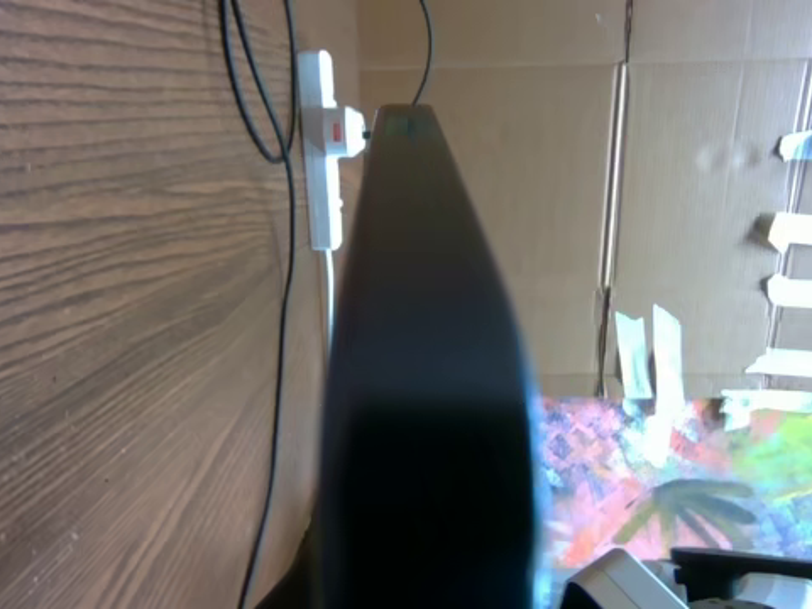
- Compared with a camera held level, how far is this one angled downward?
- Approx. 5°
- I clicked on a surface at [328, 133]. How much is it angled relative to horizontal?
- Approx. 79°
